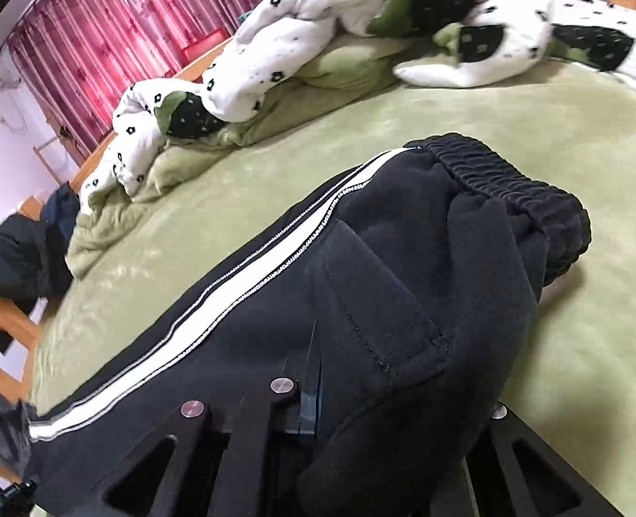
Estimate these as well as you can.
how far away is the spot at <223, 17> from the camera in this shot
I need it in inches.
59.4 inches.
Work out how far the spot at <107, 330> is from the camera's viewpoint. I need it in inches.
15.9 inches.
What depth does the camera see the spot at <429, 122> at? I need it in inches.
12.9 inches.
